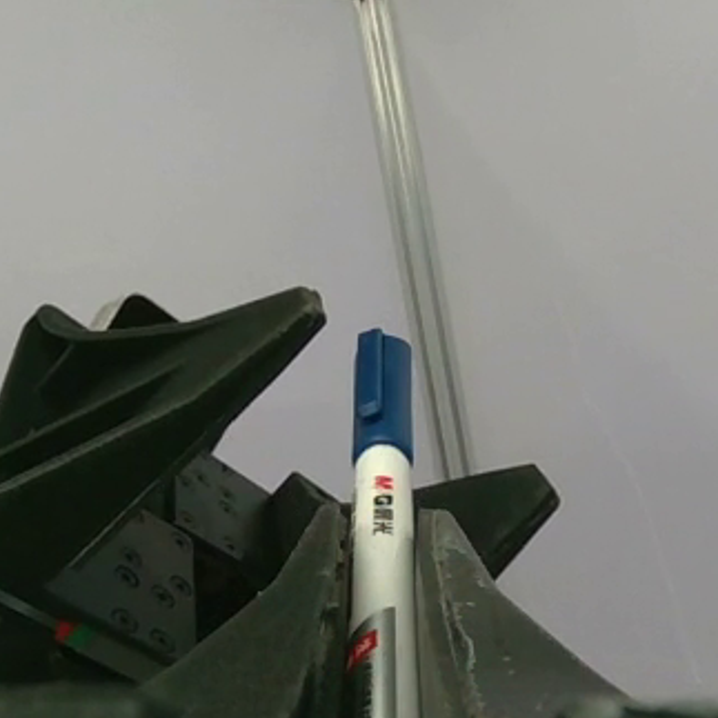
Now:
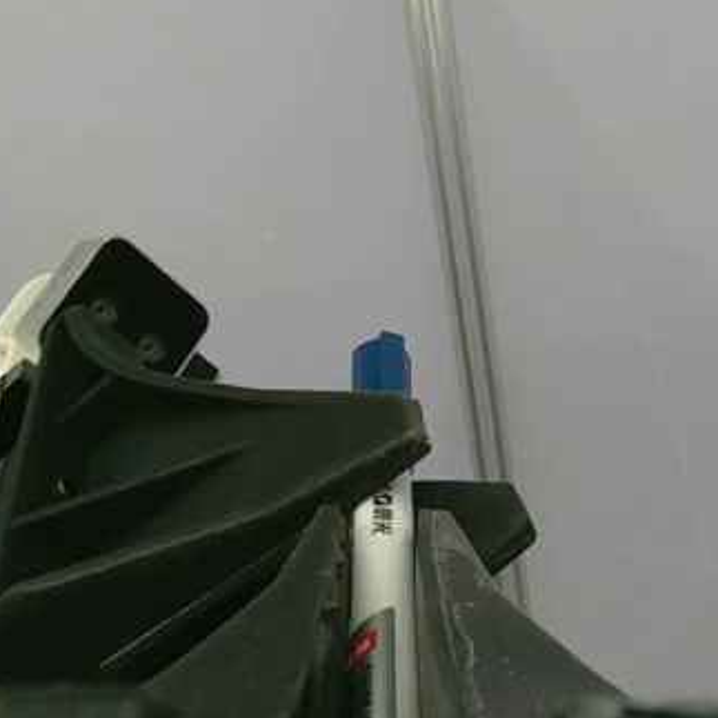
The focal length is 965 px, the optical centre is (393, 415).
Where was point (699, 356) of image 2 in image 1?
[671, 465]
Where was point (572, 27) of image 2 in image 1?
[534, 156]
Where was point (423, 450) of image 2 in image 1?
moved
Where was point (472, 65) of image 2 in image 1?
[441, 191]
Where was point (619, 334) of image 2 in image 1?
[592, 445]
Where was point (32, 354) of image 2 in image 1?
moved
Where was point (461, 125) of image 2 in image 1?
[432, 247]
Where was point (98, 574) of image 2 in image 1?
moved
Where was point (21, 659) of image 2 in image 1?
moved
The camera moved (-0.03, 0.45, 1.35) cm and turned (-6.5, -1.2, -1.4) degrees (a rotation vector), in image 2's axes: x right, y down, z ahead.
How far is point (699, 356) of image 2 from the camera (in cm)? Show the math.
Same point in image 1: (671, 465)
Lens distortion: small
With the camera's turn undone = (671, 465) rotated by (6.5, 1.2, 1.4) degrees = (693, 362)
Shift in x = 693 - 699 = -6 px, too small to triangulate
Estimated depth ~ 80.5 cm
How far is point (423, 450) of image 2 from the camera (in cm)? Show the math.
Same point in image 1: it moved, so can't triangulate
Estimated depth ~ 15.5 cm
